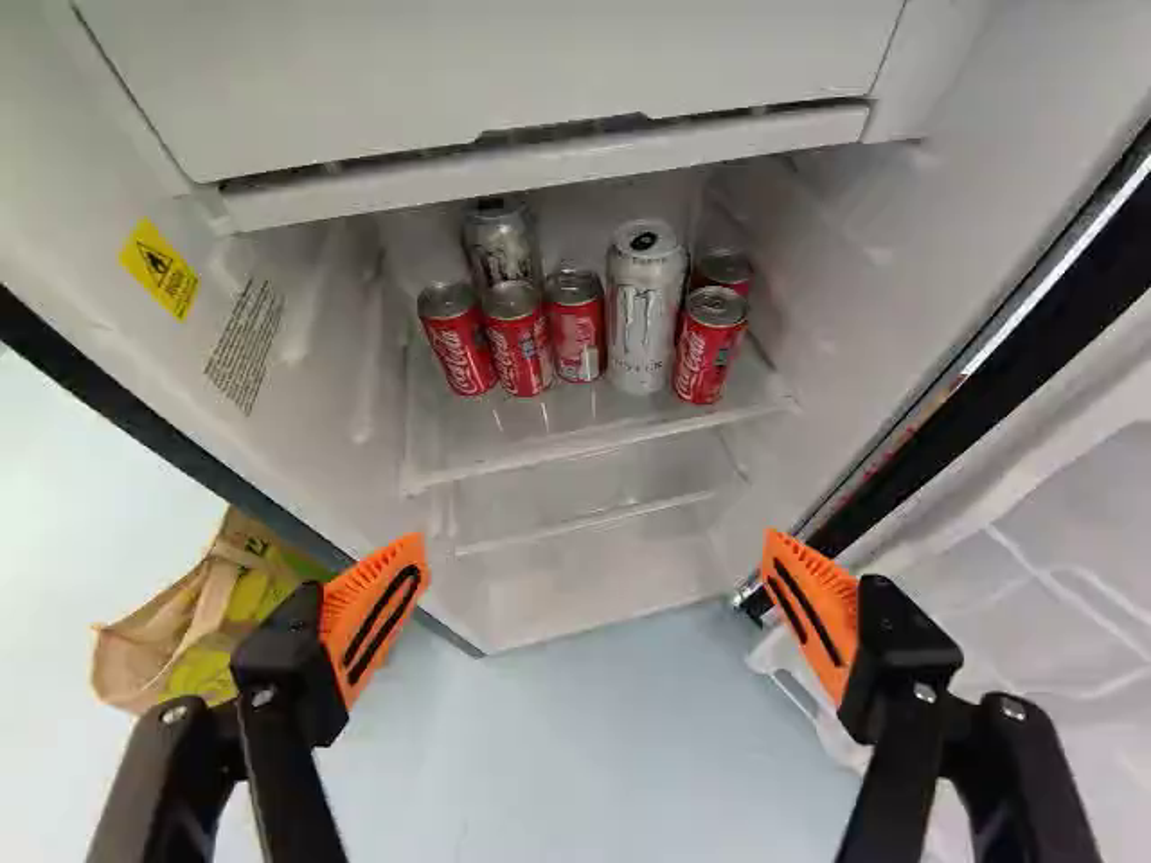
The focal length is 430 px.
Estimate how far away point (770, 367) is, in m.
0.462
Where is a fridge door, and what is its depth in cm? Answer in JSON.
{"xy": [1061, 594], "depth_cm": 22.6}
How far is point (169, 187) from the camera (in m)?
0.174
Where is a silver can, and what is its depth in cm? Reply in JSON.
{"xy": [502, 243], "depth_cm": 37.5}
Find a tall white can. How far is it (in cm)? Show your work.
Location: (642, 310)
Endpoints: (639, 395), (648, 220)
Size in the image = √((648 − 639)² + (395 − 220)²) = 175 px
Physical size ≈ 15.6 cm
Depth = focal length × physical size / size in the image = 430 × 15.6 / 175 = 38.3 cm
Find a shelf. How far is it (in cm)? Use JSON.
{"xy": [603, 437], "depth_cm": 41.4}
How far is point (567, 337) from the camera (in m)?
0.407
